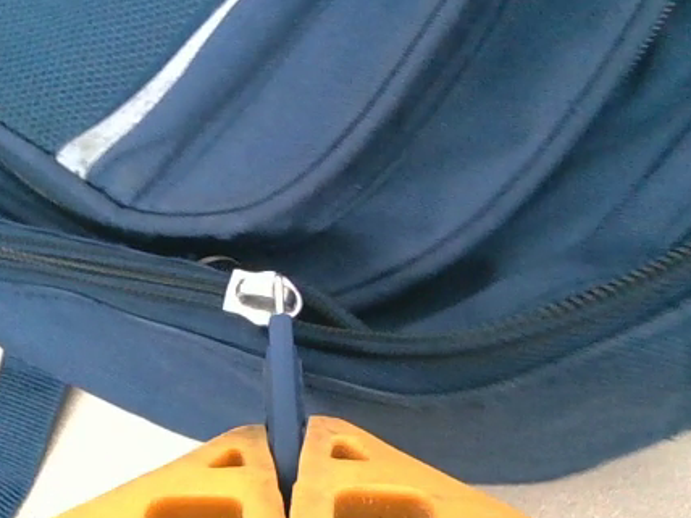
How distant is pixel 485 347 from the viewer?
138 mm

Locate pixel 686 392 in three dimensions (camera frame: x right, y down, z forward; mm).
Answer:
(80, 31, 158)

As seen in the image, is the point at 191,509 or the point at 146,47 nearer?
the point at 191,509

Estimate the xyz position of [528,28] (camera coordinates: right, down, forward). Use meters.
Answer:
(0.050, -0.063, 0.175)

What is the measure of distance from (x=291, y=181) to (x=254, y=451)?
0.082 meters

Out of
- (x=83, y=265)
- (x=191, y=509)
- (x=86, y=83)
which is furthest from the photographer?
(x=86, y=83)

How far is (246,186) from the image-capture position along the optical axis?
6.01 inches

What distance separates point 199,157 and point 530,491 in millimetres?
115

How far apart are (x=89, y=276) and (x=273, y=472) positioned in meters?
0.068

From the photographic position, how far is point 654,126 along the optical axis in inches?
7.16

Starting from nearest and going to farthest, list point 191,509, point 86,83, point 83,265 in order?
point 191,509 < point 83,265 < point 86,83

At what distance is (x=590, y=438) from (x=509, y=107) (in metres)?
0.085

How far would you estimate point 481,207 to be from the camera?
16.4cm

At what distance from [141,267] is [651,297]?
0.360 ft

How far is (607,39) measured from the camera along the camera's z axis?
0.173 metres

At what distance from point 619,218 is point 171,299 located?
0.400 ft

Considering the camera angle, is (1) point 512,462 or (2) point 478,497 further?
(1) point 512,462

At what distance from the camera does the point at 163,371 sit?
13.8cm

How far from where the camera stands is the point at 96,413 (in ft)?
0.615

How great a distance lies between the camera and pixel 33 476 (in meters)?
0.182

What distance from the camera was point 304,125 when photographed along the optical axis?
154 mm

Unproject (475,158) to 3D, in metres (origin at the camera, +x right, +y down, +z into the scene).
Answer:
(0.033, -0.026, 0.167)
